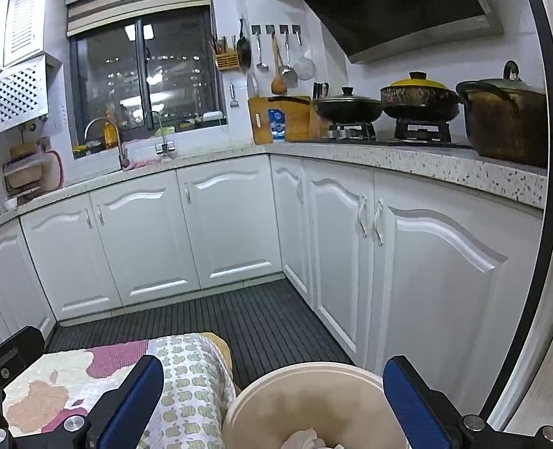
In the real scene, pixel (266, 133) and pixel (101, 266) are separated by 1.2 m, point to point.
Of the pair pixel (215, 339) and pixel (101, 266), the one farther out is pixel (101, 266).
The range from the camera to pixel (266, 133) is 1.7 m.
